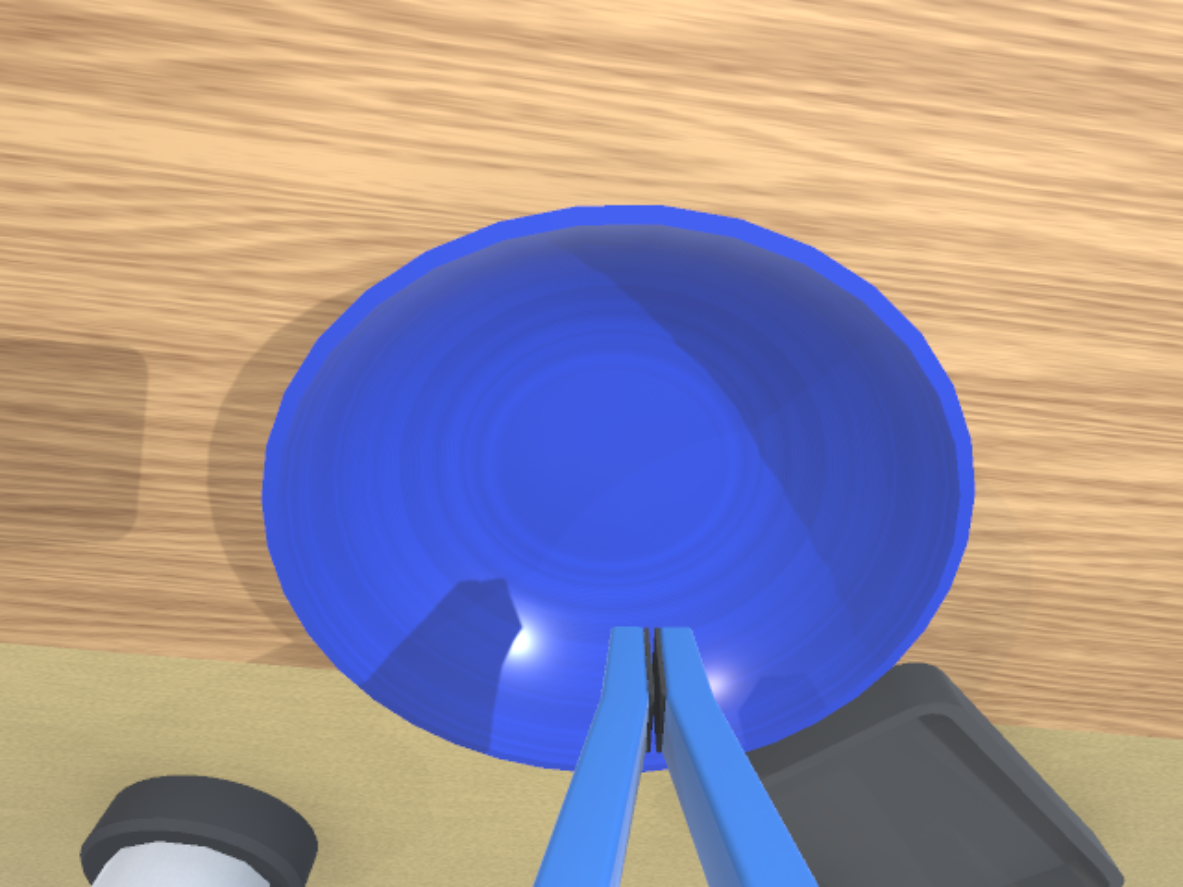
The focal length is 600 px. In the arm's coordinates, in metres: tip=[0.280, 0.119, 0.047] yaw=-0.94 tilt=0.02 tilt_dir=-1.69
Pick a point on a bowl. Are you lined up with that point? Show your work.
Bowl: at (616, 477)
Going straight down, the gripper lands at: (632, 489)
Gap right in the image ≈ -0.004 m
Gap up in the image ≈ 0.004 m
Image right, in the arm's axes = (cos(yaw), sin(yaw)) = (cos(-0.94), sin(-0.94)) = (0.590, -0.808)
Image up, in the arm's axes = (-sin(yaw), cos(yaw)) = (0.808, 0.590)
Move = gap right × image right + gap up × image up = -0.004 × (0.590, -0.808) + 0.004 × (0.808, 0.590) = (0.001, 0.006) m
Goal = tip + move = (0.280, 0.119) + (0.001, 0.006) = (0.281, 0.125) m
Length of the move = √(0.001² + 0.006²) = 0.006 m
Lined up (within 0.02 m)? 0.006 < 0.02, so yes
